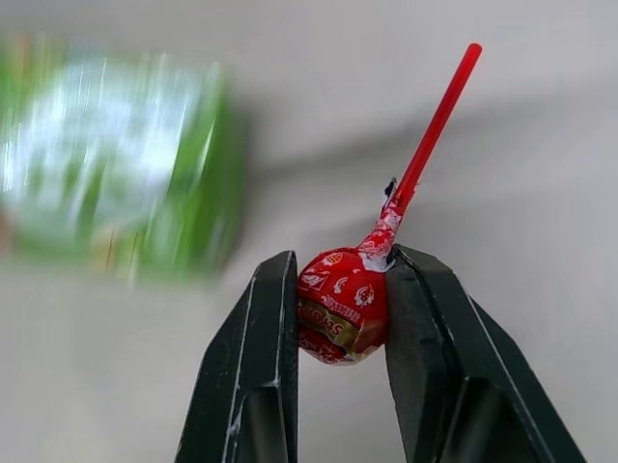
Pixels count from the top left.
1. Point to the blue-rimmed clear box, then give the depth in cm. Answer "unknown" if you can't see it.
unknown
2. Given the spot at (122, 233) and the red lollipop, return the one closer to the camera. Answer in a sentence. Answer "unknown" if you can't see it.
The nearer one is the red lollipop.
